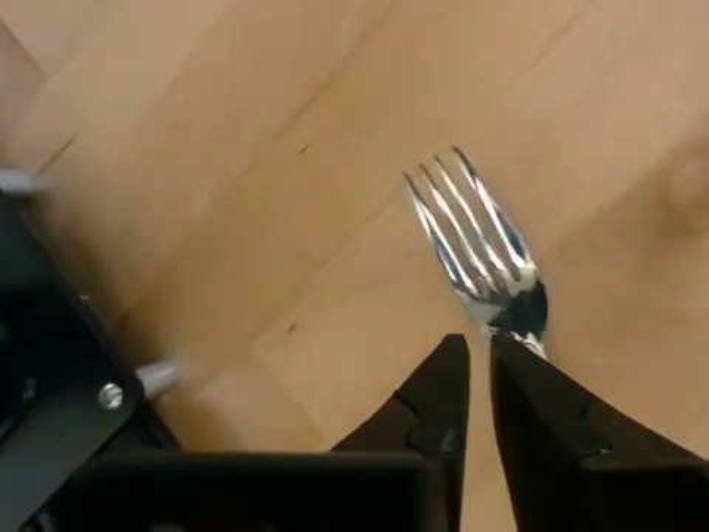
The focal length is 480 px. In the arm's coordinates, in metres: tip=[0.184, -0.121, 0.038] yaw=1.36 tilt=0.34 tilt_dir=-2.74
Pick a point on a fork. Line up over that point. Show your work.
Fork: at (476, 256)
Going straight down, the gripper lands at: (485, 303)
Gap right in the image ~ -0.004 m
Gap up in the image ~ 0.019 m
Image right, in the arm's axes = (cos(yaw), sin(yaw)) = (cos(1.36), sin(1.36)) = (0.209, 0.978)
Image up, in the arm's axes = (-sin(yaw), cos(yaw)) = (-0.978, 0.209)
Move = gap right * image right + gap up * image up = -0.004 * (0.209, 0.978) + 0.019 * (-0.978, 0.209) = (-0.019, 0.000) m
Target = tip + move = (0.184, -0.121) + (-0.019, 0.000) = (0.165, -0.121) m
Distance to move = sqrt((-0.019)**2 + 0.000**2) = 0.019 m
Lined up already (within 0.02 m)? 0.019 < 0.02, so yes
